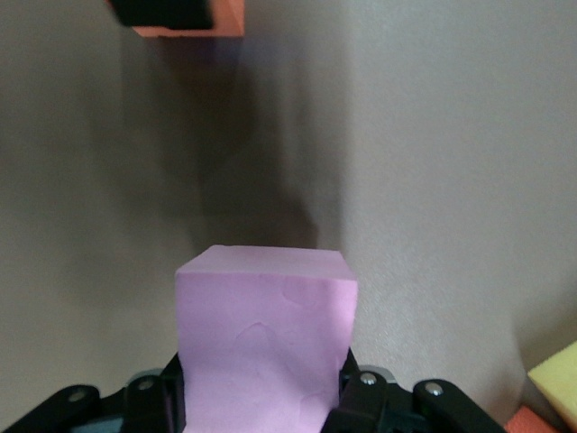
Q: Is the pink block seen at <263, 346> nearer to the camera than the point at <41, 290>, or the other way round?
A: the pink block seen at <263, 346>
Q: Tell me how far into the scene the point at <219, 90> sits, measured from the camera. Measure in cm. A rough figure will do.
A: 20 centimeters
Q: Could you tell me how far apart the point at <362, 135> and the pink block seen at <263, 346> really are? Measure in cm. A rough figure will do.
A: 14 centimeters
